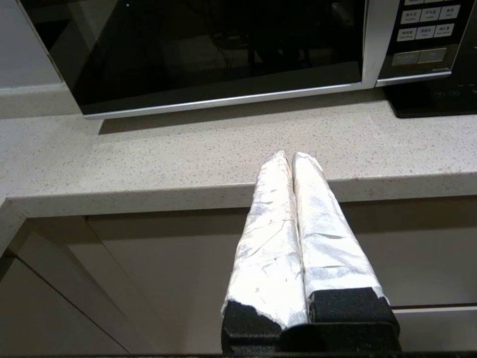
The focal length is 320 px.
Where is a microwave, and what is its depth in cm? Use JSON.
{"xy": [151, 57], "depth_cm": 38.2}
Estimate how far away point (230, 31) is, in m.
0.36
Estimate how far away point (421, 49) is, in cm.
39.0
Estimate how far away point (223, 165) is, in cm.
38.4
